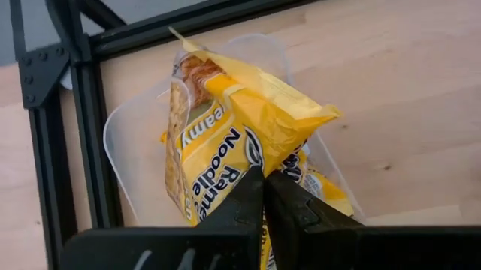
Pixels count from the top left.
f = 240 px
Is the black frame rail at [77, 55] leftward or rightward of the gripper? Left
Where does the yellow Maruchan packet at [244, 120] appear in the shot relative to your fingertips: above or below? Above
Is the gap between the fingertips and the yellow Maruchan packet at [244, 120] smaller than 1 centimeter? No
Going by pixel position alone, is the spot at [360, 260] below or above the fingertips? Below
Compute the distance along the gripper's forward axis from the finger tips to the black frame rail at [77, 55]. About 153 millimeters
